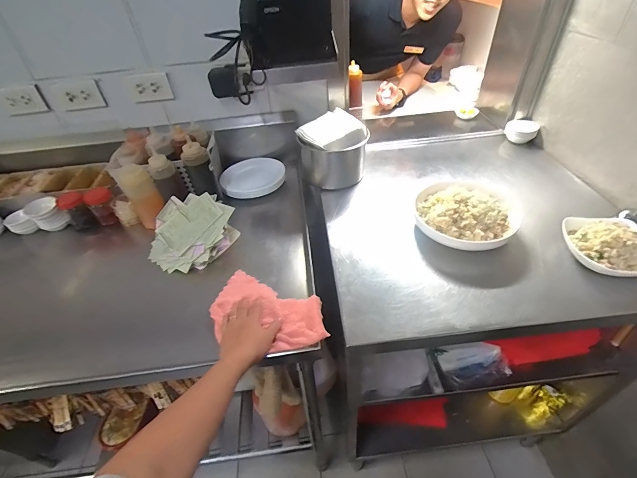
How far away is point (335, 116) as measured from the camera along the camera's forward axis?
910mm

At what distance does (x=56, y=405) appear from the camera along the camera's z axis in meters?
0.66

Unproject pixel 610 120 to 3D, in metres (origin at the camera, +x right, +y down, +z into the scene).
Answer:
(0.691, -0.280, 0.777)

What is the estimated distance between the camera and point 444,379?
85.3 centimetres

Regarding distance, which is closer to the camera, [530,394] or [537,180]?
[537,180]

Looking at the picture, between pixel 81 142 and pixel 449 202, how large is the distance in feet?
3.51

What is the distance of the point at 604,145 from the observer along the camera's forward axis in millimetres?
799

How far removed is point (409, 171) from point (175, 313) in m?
0.72

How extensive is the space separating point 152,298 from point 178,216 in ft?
0.66

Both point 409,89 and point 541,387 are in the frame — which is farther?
point 409,89

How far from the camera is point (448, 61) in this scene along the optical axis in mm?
1497

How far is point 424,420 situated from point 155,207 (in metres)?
1.04

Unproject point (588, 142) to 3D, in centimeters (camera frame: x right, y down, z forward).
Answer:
(69.0, -24.6, 83.9)

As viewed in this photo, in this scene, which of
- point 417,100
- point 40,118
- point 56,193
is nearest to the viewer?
point 56,193

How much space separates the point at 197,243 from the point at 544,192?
0.89 meters

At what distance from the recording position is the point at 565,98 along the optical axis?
89.6 centimetres

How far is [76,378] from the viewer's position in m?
0.56

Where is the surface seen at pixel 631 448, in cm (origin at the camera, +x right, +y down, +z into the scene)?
(76.1, 51.1, 79.8)

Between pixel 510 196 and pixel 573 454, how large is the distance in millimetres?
813

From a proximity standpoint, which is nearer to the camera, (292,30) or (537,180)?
(292,30)

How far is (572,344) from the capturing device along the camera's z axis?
872mm

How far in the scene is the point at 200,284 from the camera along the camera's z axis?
728 millimetres

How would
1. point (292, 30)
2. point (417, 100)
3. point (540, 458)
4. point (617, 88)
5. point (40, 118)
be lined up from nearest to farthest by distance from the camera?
point (292, 30), point (617, 88), point (40, 118), point (540, 458), point (417, 100)
